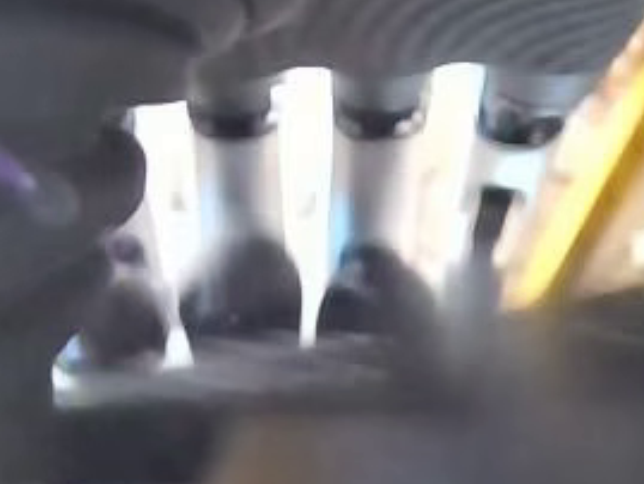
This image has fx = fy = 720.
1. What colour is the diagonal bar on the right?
The diagonal bar is yellow.
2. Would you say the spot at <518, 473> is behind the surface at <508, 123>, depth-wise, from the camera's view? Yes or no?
No.
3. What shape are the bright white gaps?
Tall, narrow vertical strips
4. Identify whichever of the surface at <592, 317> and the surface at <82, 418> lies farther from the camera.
The surface at <82, 418>.
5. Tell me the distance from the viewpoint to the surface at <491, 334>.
7.1 cm.
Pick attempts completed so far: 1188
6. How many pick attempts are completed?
1188 pick attempts
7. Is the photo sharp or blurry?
Blurry
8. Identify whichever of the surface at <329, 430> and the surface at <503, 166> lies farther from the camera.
The surface at <503, 166>.
